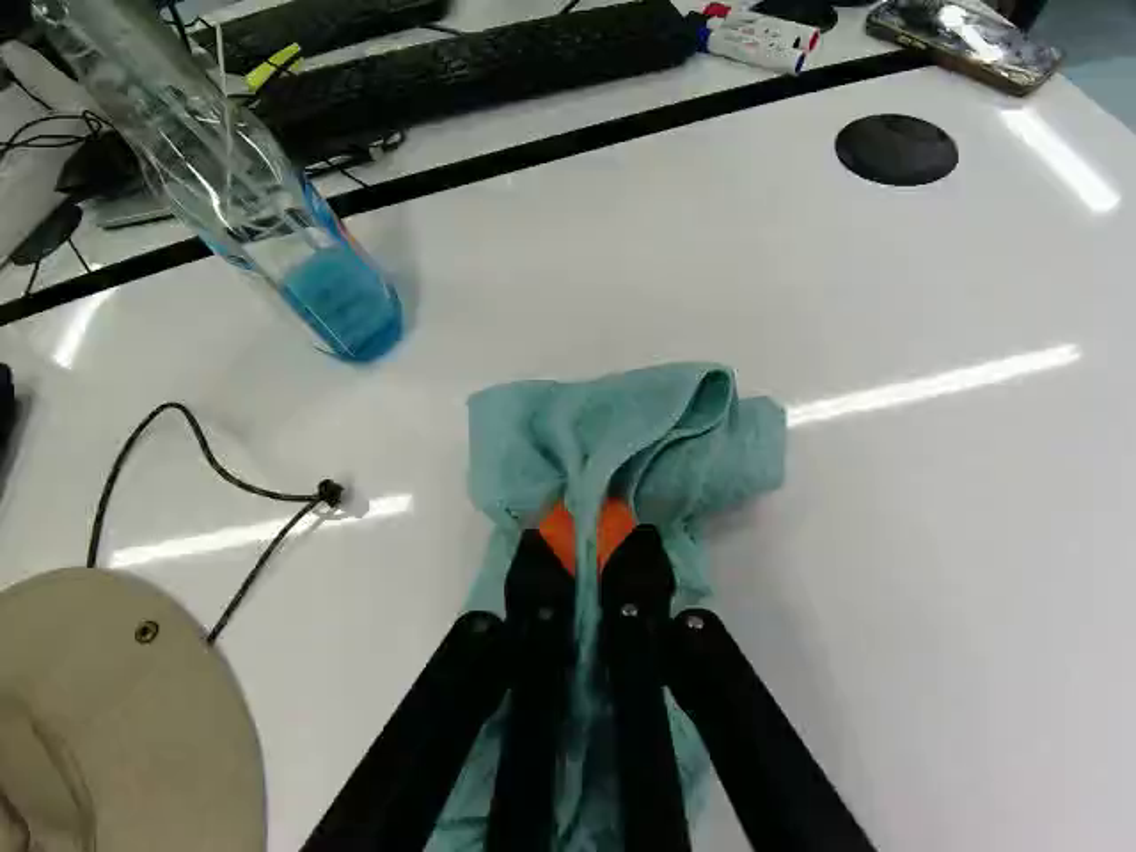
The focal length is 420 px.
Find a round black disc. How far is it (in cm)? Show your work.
Position in the image: (897, 149)
Endpoints: (835, 149), (957, 149)
Size in pixels = 957 - 835 = 122 px
True size ≈ 9.3 cm
Depth = focal length · true size / size in pixels = 420 · 9.3 / 122 = 32.0 cm
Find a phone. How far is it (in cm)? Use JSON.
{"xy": [968, 39], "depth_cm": 35.8}
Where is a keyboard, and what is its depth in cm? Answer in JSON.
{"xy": [481, 80], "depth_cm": 40.0}
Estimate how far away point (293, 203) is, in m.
0.22
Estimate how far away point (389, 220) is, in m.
0.38
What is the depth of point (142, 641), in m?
0.24
